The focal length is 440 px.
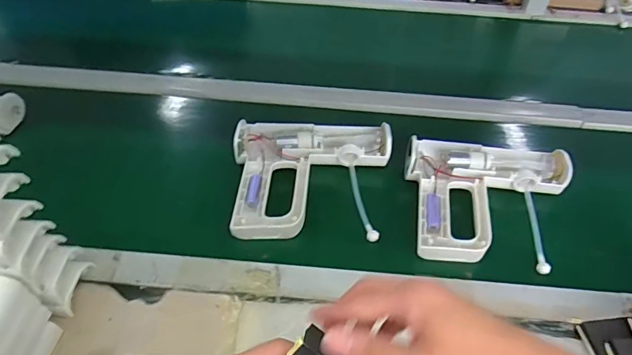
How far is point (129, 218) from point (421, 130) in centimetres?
57.0

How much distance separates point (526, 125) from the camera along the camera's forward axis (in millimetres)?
729

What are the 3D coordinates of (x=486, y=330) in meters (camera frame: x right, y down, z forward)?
(0.098, 0.088, 0.253)

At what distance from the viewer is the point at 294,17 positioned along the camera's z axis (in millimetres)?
1296

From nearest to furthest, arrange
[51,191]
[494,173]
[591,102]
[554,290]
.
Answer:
[554,290] < [494,173] < [51,191] < [591,102]

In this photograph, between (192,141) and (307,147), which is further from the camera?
(192,141)

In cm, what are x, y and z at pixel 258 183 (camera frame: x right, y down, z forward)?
(-7.5, 0.7, 57.4)

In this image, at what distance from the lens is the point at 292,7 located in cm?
126.9

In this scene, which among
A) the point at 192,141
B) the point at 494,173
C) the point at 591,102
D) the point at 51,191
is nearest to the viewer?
the point at 494,173

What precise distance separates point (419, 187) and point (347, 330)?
332 millimetres

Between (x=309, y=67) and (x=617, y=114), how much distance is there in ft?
2.91

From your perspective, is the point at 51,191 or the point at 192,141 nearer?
the point at 51,191

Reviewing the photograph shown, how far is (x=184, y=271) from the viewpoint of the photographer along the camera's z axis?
53.8cm

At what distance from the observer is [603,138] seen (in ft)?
2.10

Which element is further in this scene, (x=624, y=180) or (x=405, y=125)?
(x=405, y=125)

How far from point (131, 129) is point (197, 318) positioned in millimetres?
463

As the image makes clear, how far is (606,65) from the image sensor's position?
119.5 centimetres

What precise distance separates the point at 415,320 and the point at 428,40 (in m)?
1.08

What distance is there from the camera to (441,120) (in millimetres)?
780

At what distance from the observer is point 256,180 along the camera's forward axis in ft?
1.89

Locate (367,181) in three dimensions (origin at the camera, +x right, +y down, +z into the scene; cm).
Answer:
(8.0, 0.7, 68.6)

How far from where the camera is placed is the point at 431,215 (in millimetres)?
551

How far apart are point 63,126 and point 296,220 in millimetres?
460
